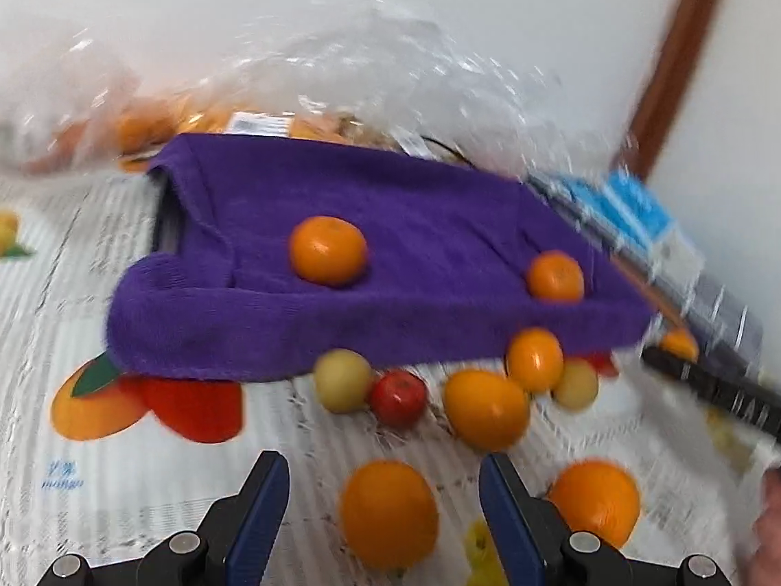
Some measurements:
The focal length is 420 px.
Question: Down or up in the picture: which way must the small orange seen at <328, 249> go to end up at the small red fruit seen at <400, 395>?
Answer: Down

Question: Compared to the small red fruit seen at <400, 395>, is the purple towel seen at <453, 237> down or up on screen?
Answer: Up

Question: Is the small red fruit seen at <400, 395> too wide to be grasped by fingers that can open only to 0.04 meters?
Answer: No

Question: The small red fruit seen at <400, 395> is staying where it is; to get the purple towel seen at <453, 237> there, must it go farther from the camera or closer to it?
Answer: Closer

